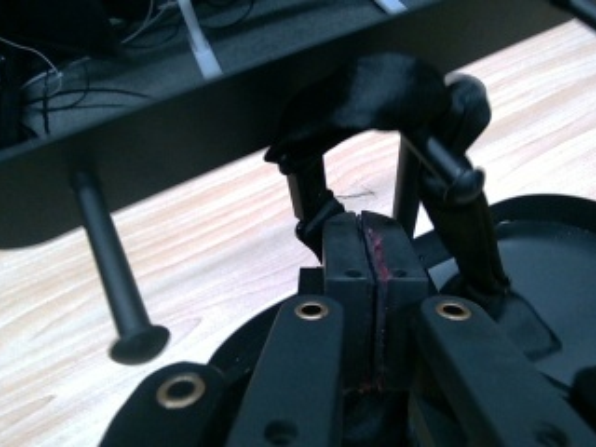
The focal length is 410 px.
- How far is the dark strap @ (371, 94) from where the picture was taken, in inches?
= 2.9
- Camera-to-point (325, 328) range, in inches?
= 2.7
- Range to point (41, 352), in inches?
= 10.8
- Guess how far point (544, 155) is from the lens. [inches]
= 11.8
